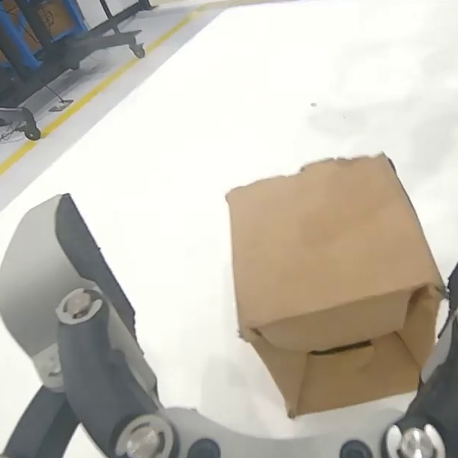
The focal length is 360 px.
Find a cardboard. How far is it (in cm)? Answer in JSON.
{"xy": [339, 285], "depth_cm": 12.0}
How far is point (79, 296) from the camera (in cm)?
7.7
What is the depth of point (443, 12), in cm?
51.9
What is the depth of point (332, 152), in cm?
31.8
